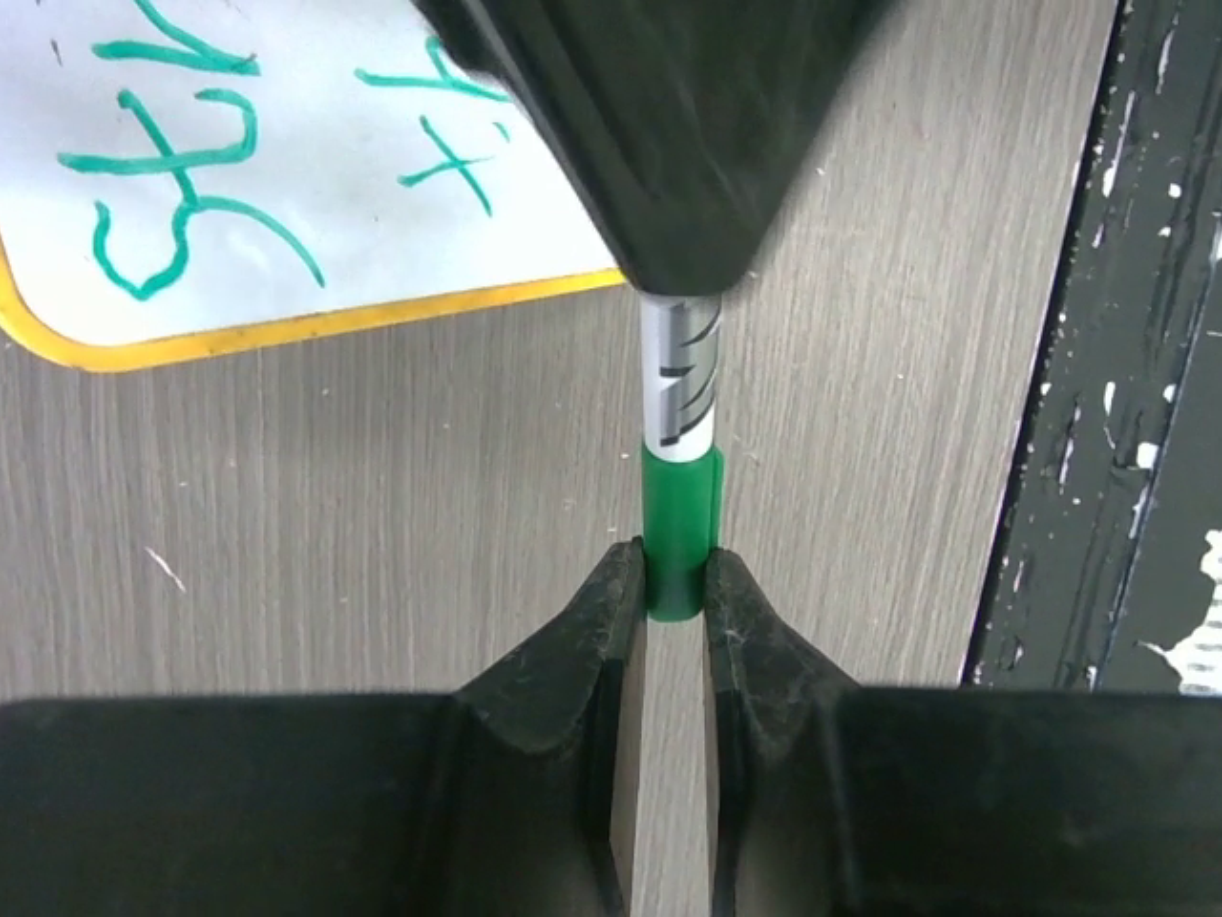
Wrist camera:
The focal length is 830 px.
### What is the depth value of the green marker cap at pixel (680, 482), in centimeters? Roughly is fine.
12cm.

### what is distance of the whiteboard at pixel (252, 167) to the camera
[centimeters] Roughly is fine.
20cm.

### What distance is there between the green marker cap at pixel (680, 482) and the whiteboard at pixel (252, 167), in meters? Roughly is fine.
0.15m.

